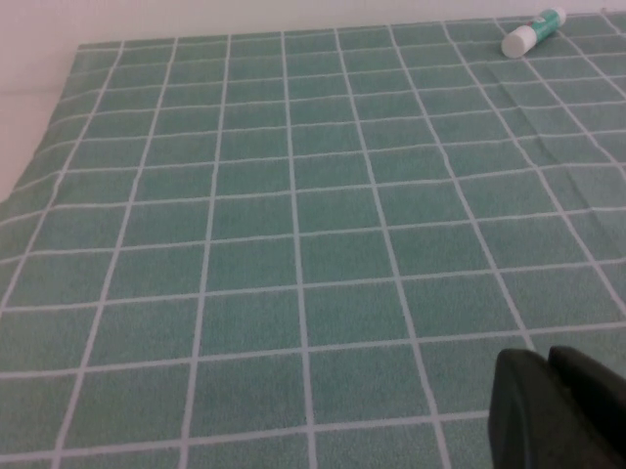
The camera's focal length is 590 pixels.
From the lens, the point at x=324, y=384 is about 245 millimetres away.
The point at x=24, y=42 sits 551 millimetres from the camera.
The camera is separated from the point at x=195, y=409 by 238 millimetres.
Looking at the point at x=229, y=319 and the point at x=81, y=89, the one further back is the point at x=81, y=89.
